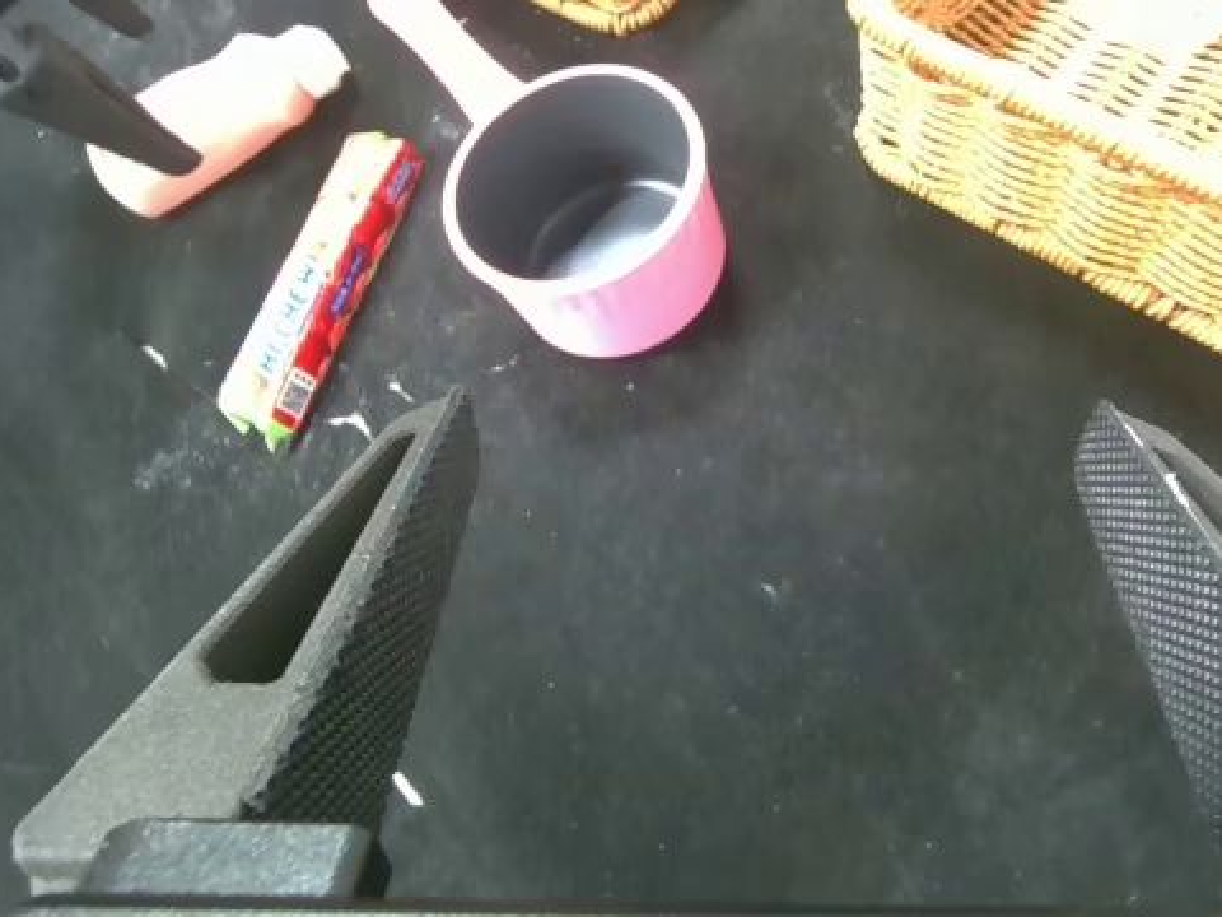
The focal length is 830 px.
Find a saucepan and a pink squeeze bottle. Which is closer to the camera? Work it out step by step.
Saucepan: pixel (581, 215), depth ≈ 32.1 cm
Pink squeeze bottle: pixel (243, 98), depth ≈ 35.7 cm
Compare the depths: 32.1 < 35.7
Answer: saucepan
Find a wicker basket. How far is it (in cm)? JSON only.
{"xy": [1136, 161], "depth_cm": 21.0}
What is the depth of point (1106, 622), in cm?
23.6
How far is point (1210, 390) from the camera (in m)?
0.250
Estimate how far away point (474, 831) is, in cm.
25.7
